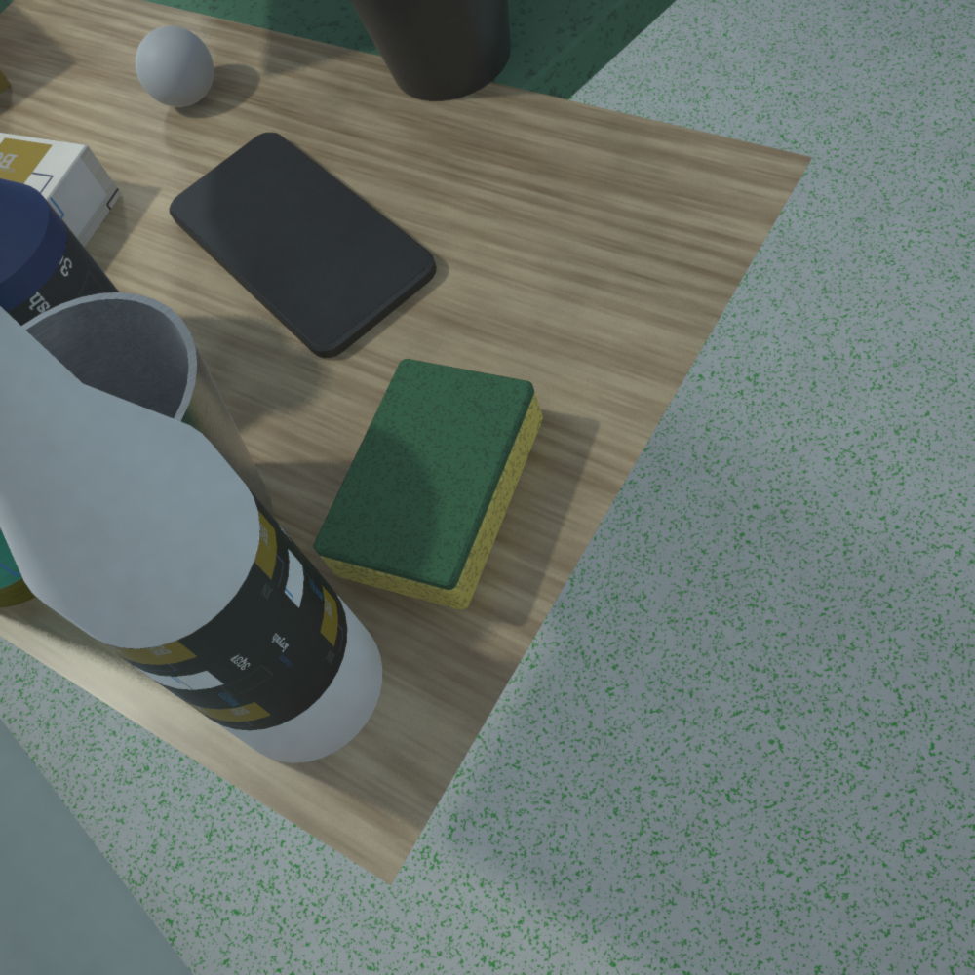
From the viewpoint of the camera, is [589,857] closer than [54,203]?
No

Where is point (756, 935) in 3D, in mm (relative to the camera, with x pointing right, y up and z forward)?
(264, -440, 1049)

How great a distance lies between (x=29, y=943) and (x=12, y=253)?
0.692 meters

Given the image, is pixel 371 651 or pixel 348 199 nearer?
pixel 371 651

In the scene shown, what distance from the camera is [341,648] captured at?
0.357 metres

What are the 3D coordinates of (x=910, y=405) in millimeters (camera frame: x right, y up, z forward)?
(513, 100, 1297)

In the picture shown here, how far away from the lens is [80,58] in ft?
2.083

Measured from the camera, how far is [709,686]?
118.1 centimetres

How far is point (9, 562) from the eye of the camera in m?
0.426

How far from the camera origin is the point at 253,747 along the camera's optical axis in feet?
1.239

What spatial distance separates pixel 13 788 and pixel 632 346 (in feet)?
3.318

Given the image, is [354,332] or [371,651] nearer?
[371,651]

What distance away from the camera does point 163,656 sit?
0.966ft

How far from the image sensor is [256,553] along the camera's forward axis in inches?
11.68

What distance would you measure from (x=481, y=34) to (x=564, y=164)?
0.254 feet

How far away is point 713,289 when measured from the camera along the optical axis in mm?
450

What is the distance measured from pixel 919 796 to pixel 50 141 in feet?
3.213
